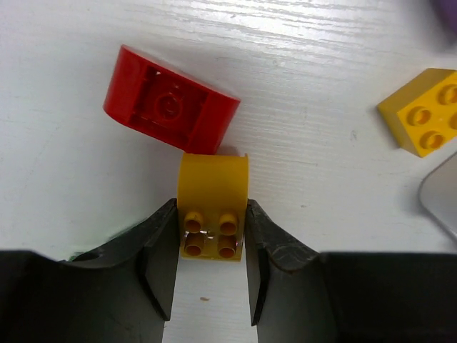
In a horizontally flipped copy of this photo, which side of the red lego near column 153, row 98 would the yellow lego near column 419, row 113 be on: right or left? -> left
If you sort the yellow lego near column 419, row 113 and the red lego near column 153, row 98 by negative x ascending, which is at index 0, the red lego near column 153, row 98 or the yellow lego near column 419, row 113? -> the yellow lego
